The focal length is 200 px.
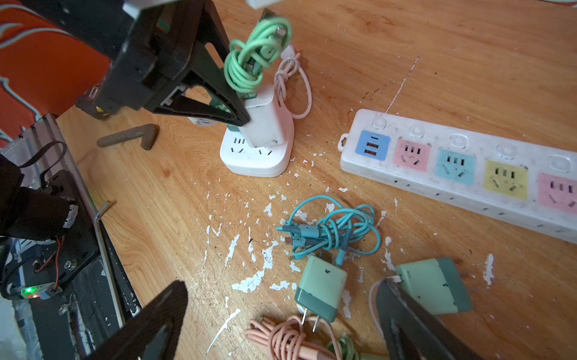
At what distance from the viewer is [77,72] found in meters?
0.476

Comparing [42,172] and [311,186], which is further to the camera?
[42,172]

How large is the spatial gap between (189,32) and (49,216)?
1.150ft

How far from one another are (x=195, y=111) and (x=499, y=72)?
0.407m

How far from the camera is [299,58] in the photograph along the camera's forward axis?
0.379 meters

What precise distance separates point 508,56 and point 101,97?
48.6 centimetres

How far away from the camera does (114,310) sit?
10.08 inches

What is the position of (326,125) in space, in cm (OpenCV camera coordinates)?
(6.8, -6.9, 30.6)

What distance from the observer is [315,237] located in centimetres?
21.6

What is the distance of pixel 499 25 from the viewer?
319 millimetres

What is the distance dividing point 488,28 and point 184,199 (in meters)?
0.536

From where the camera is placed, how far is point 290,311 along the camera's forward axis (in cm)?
21.7

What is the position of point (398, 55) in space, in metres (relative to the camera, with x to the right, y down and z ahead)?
(0.195, -0.183, 0.334)

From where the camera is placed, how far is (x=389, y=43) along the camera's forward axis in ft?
1.150

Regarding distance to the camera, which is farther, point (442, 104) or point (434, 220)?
point (442, 104)

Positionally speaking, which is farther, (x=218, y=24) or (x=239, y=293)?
(x=239, y=293)

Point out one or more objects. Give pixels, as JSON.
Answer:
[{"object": "coiled pink cord", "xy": [280, 340]}, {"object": "tangled teal cord", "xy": [331, 230]}]

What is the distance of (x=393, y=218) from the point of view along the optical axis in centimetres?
23.5
